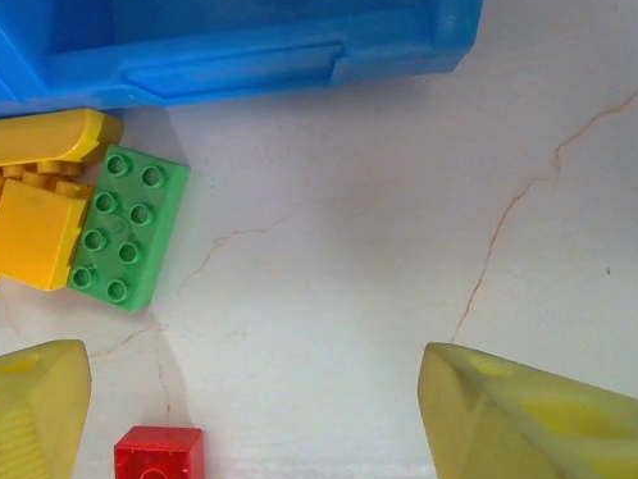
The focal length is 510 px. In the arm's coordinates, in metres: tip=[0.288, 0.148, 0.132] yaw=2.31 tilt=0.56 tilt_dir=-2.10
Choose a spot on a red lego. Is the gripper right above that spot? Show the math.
Red lego: at (159, 462)
Going straight down, the gripper lands at: (305, 286)
Offset right in the picture ≈ -0.056 m
Offset up in the picture ≈ -0.069 m
Picture right, in the arm's axes = (cos(yaw), sin(yaw)) = (cos(2.31), sin(2.31)) = (-0.674, 0.739)
Picture up, in the arm's axes = (-sin(yaw), cos(yaw)) = (-0.739, -0.674)
Move = offset right · picture right + offset up · picture up = -0.056 · (-0.674, 0.739) + (-0.069) · (-0.739, -0.674) = (0.089, 0.005) m
Goal = tip + move = (0.288, 0.148) + (0.089, 0.005) = (0.377, 0.153) m
Length of the move = √(0.089² + 0.005²) = 0.089 m
Lined up (within 0.02 m)? 0.089 ≥ 0.02, so no
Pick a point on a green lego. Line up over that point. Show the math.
Green lego: at (130, 229)
Going straight down, the gripper lands at: (305, 286)
Offset right in the picture ≈ -0.070 m
Offset up in the picture ≈ 0.023 m
Picture right, in the arm's axes = (cos(yaw), sin(yaw)) = (cos(2.31), sin(2.31)) = (-0.674, 0.739)
Picture up, in the arm's axes = (-sin(yaw), cos(yaw)) = (-0.739, -0.674)
Move = offset right · picture right + offset up · picture up = -0.070 · (-0.674, 0.739) + 0.023 · (-0.739, -0.674) = (0.030, -0.067) m
Goal = tip + move = (0.288, 0.148) + (0.030, -0.067) = (0.318, 0.081) m
Length of the move = √(0.030² + (-0.067)²) = 0.073 m
Already lined up (within 0.02 m)? 0.073 ≥ 0.02, so no
